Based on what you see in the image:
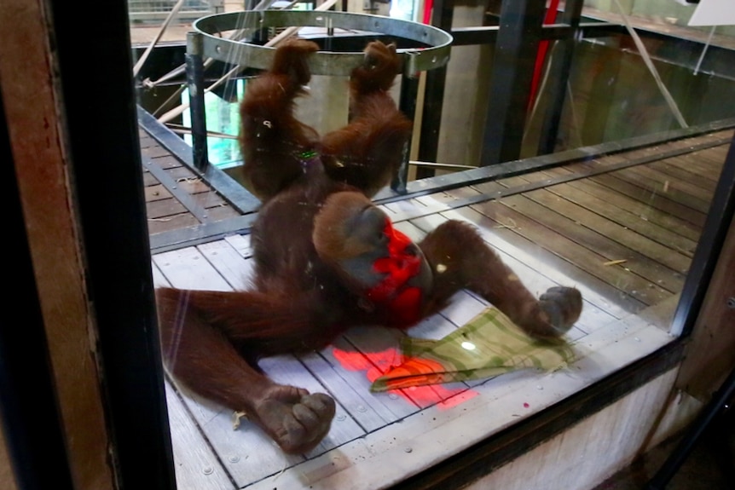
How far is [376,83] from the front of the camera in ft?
3.97

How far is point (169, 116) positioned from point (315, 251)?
0.29 meters

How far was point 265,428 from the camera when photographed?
0.83 meters

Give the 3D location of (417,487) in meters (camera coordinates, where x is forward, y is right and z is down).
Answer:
(0.82, 0.06, 0.31)

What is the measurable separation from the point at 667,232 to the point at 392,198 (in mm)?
596

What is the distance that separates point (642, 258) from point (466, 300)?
48 centimetres

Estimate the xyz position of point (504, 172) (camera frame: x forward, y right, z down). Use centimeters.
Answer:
(178, 38, -20)

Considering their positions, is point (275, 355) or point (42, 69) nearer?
point (42, 69)

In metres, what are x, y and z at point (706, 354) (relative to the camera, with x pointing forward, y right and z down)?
(1.20, 0.63, 0.20)

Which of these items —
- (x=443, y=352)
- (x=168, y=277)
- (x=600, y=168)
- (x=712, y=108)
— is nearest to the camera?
(x=168, y=277)

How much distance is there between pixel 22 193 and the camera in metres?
0.42

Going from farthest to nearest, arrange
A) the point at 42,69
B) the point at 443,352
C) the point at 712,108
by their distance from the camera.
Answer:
the point at 712,108 > the point at 443,352 > the point at 42,69

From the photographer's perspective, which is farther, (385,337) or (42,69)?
(385,337)

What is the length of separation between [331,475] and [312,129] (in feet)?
1.93

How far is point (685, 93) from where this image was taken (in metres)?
1.57

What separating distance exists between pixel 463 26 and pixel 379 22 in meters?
0.45

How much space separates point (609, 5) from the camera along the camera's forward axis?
1778 mm

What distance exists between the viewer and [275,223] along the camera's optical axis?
1.08 metres

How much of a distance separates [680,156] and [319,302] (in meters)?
1.01

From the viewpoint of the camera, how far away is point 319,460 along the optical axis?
0.82 metres

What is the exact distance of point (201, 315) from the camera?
3.01 ft

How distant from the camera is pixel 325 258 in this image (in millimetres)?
999

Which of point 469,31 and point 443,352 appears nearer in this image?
point 443,352
